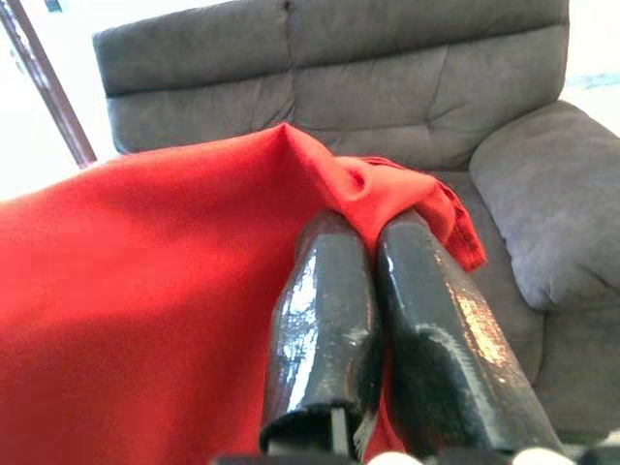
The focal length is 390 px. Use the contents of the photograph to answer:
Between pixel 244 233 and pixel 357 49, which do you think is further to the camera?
pixel 357 49

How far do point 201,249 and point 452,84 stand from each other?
3.213 ft

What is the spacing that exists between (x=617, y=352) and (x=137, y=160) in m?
0.721

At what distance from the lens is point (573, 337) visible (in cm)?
58.1

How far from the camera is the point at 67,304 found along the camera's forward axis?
0.095m

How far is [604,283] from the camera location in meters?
0.514

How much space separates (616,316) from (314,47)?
2.807 feet

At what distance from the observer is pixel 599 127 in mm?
793

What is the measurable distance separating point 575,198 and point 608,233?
9.2cm

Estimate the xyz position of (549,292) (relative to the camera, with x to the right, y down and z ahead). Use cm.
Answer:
(34.4, 9.5, 55.7)

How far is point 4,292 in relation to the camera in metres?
0.095

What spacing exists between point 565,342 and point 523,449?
2.186 feet

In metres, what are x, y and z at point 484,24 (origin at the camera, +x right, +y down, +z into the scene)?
(0.402, -0.463, 0.894)

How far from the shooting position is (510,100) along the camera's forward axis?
90.6 cm

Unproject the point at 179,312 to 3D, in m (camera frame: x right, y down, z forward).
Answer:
(-0.032, 0.021, 0.094)

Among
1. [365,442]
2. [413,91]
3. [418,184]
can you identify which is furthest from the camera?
[413,91]

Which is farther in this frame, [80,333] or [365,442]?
[80,333]

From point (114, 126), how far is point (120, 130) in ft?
0.096

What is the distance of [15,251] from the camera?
0.099m

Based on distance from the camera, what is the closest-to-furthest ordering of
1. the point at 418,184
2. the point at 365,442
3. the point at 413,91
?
1. the point at 365,442
2. the point at 418,184
3. the point at 413,91

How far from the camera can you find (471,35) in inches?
35.87

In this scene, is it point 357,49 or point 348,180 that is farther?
point 357,49

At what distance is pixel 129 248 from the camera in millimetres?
99
